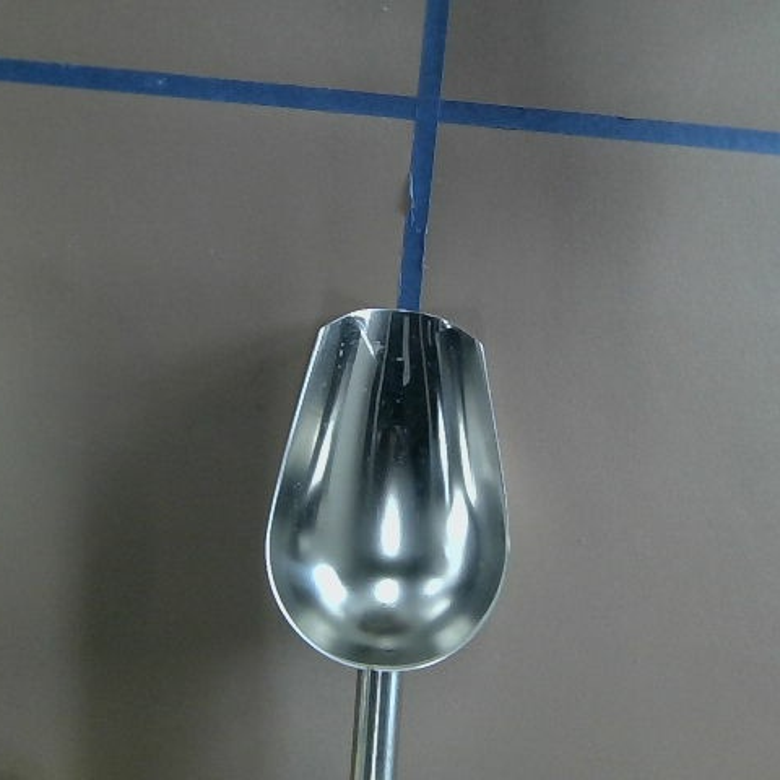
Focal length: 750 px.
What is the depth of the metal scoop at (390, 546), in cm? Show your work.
Real size ≈ 9.9 cm
Opposite edges: (268, 529), (504, 562)
Size in pixels = √((504 - 268)² + (562 - 529)²) = 238 px
Distance from the camera = focal length × real size / size in pixels = 750 × 9.9 / 238 = 31.2 cm
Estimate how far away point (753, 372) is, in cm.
34.2
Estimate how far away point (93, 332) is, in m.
0.337
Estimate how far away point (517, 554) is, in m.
0.344
